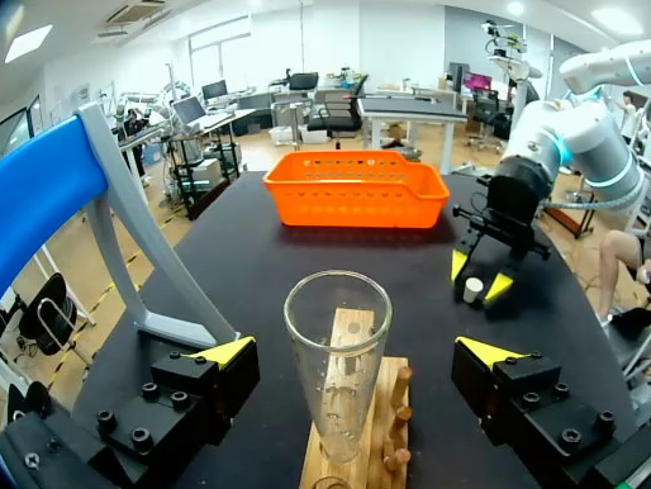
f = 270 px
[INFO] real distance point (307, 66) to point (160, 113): 3316 mm.
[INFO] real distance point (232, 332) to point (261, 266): 132 mm.
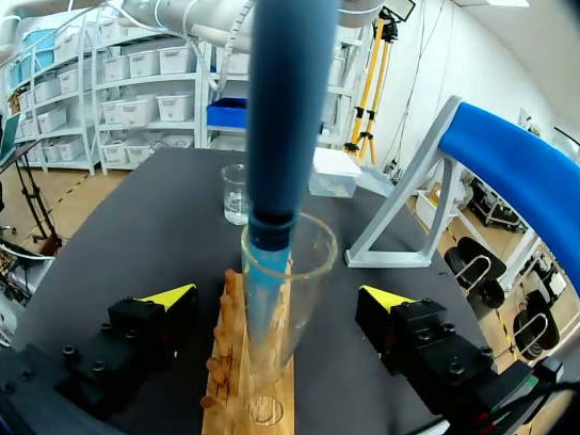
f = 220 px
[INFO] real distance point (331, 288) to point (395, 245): 175 mm.
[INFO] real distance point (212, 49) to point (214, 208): 1617 mm.
